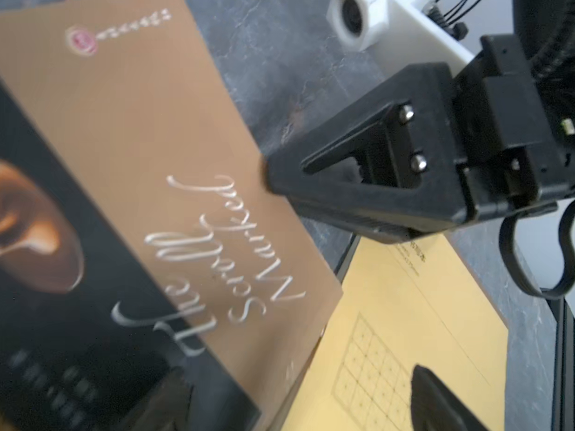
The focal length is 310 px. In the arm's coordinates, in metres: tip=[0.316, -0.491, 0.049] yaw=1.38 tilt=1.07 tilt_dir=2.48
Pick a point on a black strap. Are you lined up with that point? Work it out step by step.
Black strap: at (571, 261)
Going straight down, the gripper lands at: (251, 374)
Gap right in the picture: about 0.161 m
Gap up in the picture: about 0.051 m
Picture right, in the arm's axes = (cos(yaw), sin(yaw)) = (cos(1.38), sin(1.38)) = (0.190, 0.982)
Picture up, in the arm's axes = (-sin(yaw), cos(yaw)) = (-0.982, 0.190)
Move = gap right * picture right + gap up * picture up = 0.161 * (0.190, 0.982) + 0.051 * (-0.982, 0.190) = (-0.019, 0.168) m
Goal = tip + move = (0.316, -0.491) + (-0.019, 0.168) = (0.297, -0.323) m
Distance to move = sqrt((-0.019)^2 + 0.168^2) = 0.169 m
Lined up (within 0.02 m)? 0.169 >= 0.02, so no
